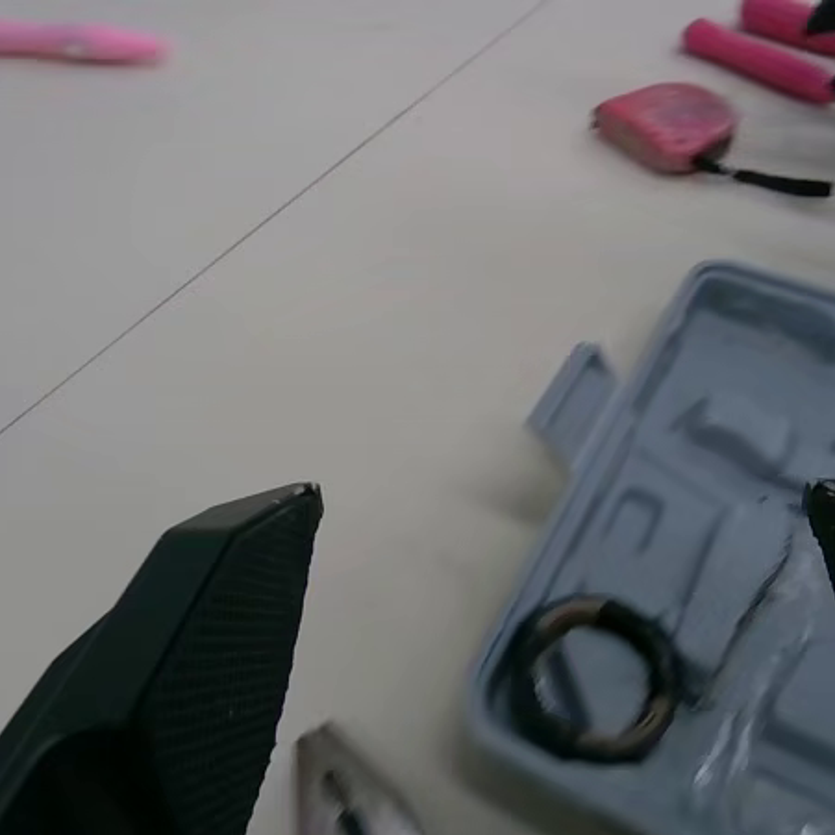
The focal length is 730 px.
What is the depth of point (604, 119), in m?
0.365
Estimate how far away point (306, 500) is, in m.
0.097
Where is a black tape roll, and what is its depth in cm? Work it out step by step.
Location: (587, 611)
Edges: (509, 668), (678, 691)
Size in pixels = √((678 − 509)² + (691 − 668)²) = 171 px
Actual size ≈ 4.2 cm
Distance from the camera = focal length × actual size ÷ size in pixels = 730 × 4.2 ÷ 171 = 17.9 cm
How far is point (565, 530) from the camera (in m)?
0.210
